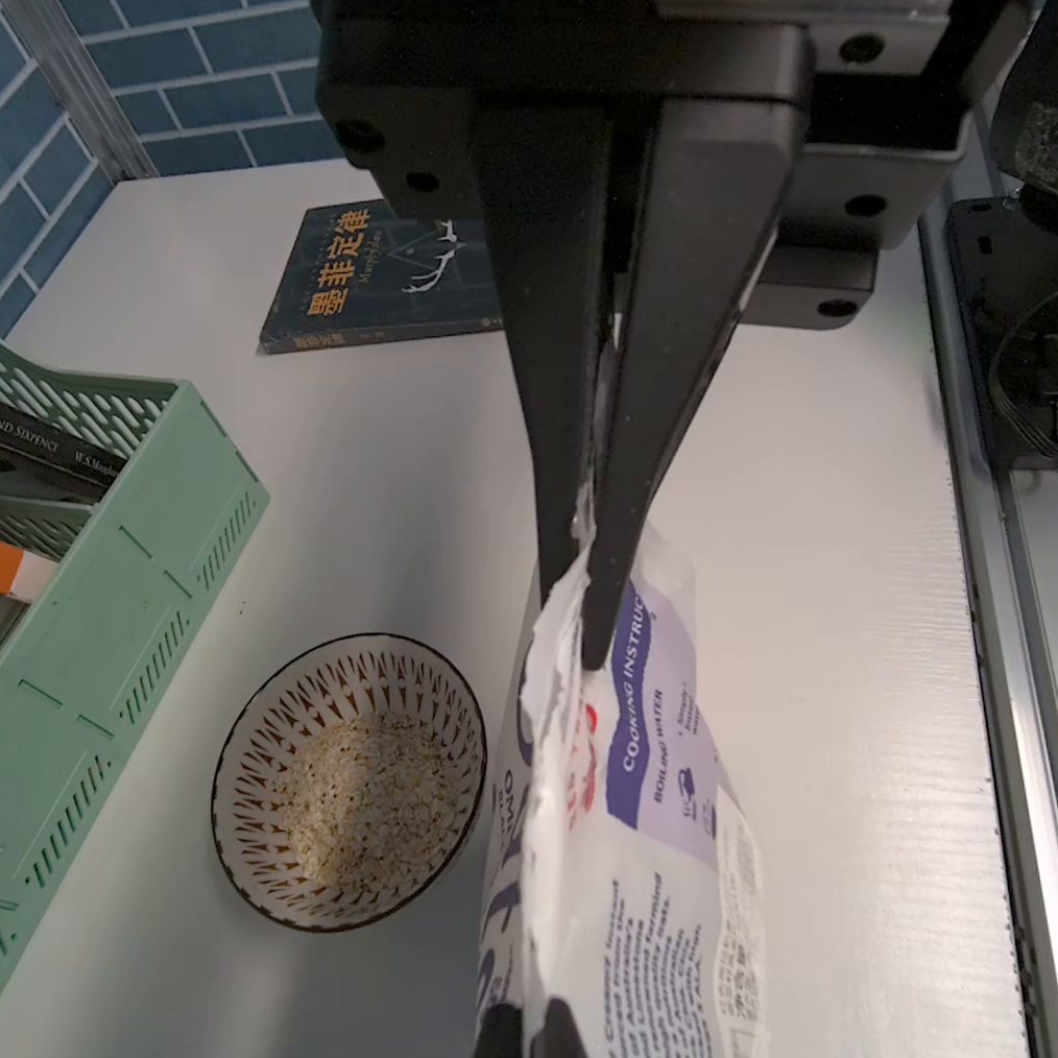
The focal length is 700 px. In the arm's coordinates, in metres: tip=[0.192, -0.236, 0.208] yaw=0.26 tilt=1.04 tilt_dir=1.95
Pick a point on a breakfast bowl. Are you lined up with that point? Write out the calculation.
Breakfast bowl: pixel (248, 767)
Where the gripper would land if lowered vertically: (528, 1011)
Offset right in the picture ~ -0.148 m
Offset up in the picture ~ 0.096 m
Picture right, in the arm's axes = (cos(yaw), sin(yaw)) = (cos(0.26), sin(0.26)) = (0.966, 0.257)
Picture up, in the arm's axes = (-sin(yaw), cos(yaw)) = (-0.257, 0.966)
Move = offset right * picture right + offset up * picture up = -0.148 * (0.966, 0.257) + 0.096 * (-0.257, 0.966) = (-0.168, 0.055) m
Target = tip + move = (0.192, -0.236) + (-0.168, 0.055) = (0.024, -0.181) m
Distance to move = sqrt((-0.168)**2 + 0.055**2) = 0.177 m
Lined up (within 0.02 m)? 0.177 >= 0.02, so no
